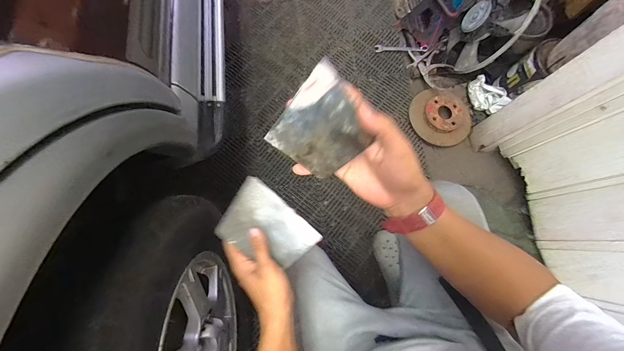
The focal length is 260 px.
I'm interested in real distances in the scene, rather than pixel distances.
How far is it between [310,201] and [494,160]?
0.63 m

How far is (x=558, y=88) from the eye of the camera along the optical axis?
25.31 inches

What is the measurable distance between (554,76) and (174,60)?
91.3 centimetres

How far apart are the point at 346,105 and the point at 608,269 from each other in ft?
2.65

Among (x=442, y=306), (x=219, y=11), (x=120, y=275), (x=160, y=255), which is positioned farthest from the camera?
(x=219, y=11)

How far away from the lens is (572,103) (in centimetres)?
60.5

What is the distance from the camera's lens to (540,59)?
787mm

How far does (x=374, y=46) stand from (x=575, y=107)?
0.68m

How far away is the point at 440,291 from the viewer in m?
0.45

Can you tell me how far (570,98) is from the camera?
597 mm

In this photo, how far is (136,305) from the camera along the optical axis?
32.9 centimetres

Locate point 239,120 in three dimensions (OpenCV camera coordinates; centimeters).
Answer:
(-26.8, -20.5, 97.0)

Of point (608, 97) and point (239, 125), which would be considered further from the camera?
point (239, 125)

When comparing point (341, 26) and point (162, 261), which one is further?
point (341, 26)

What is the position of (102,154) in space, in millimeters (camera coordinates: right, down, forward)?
(-201, -20, 251)

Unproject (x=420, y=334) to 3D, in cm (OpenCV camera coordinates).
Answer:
(18.7, 27.5, 45.4)

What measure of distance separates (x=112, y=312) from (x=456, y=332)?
0.50 meters

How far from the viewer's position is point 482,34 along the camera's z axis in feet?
2.88

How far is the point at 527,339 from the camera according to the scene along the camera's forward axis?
294 mm

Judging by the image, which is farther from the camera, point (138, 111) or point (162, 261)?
point (162, 261)

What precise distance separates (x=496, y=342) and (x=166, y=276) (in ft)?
1.78

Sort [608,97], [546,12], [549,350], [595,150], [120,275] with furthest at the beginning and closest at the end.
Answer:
[546,12] → [595,150] → [608,97] → [120,275] → [549,350]

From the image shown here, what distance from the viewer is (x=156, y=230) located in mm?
407
